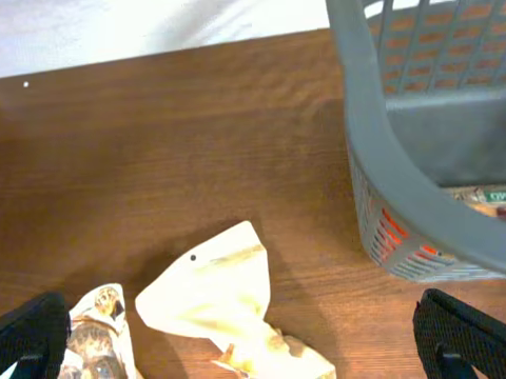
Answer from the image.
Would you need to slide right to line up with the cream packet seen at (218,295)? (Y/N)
N
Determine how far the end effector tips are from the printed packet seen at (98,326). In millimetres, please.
327
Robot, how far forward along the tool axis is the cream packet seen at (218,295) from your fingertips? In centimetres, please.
20.7
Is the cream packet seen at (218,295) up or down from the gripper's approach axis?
down
